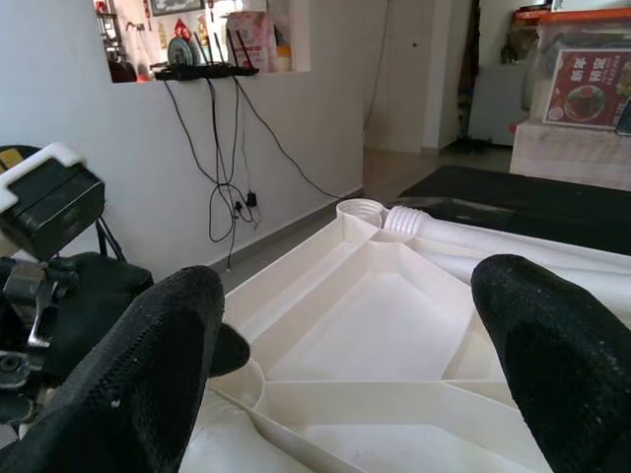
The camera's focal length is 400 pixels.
Query: More than 210 mm between the camera and the spot at 32,299?
Result: no
Query: Measure the spot at 561,443 to the spot at 421,421, straight line. Report lengths in mm. A rough figure will do.
Result: 151
Query: Estimate the camera's range to the spot at 564,167. Report lengths in mm. A rough figure will do.
Result: 1084
Query: How much distance separates the camera from the spot at 421,421, in mm? A rough figure will do.
Result: 207
Query: How far is the spot at 561,443 from where the picture was taken, in mm? A rough figure will do.
Result: 69
Query: dist the spot at 253,372 to the spot at 146,334, in mm? A rough figure will do.
Result: 175
Query: distance from camera to the spot at 163,301, in mm? A rough figure will do.
Result: 74
Query: What's the camera depth reading for the spot at 253,372, in mm? A rough figure will do.
Result: 229
